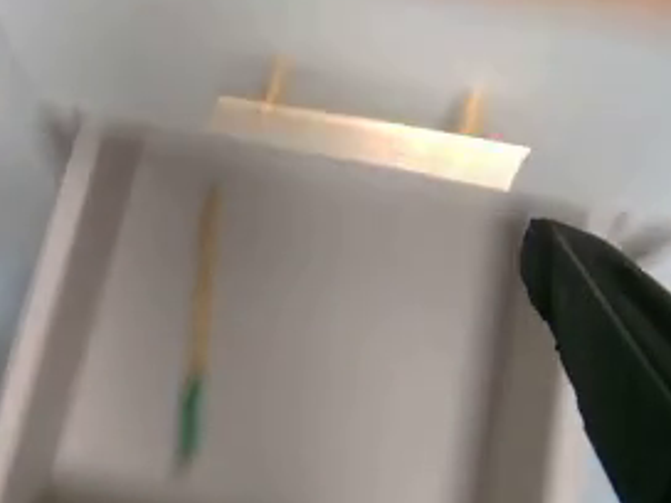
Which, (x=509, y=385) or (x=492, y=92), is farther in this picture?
(x=509, y=385)

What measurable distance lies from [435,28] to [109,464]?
442 millimetres

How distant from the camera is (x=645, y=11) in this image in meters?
0.272

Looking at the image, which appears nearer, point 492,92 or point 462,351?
point 492,92

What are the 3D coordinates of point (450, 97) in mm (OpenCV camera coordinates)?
(44, -63, 346)

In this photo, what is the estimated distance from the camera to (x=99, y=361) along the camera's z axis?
0.624m

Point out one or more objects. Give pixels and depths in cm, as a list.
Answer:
- open drawer [368, 462]: 62.2 cm

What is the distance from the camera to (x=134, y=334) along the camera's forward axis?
63.1 centimetres

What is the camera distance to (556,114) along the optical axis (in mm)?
351

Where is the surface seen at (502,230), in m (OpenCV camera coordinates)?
(0.121, -0.016, 0.653)

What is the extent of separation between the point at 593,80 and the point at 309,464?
38.8cm

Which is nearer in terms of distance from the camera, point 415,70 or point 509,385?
point 415,70

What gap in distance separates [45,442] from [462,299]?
0.333m

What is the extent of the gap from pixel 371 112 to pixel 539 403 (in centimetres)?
26.9

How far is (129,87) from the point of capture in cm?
37.4

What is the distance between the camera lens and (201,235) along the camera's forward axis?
0.647 m

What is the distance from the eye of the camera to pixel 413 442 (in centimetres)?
62.8

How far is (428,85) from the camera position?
33.9cm
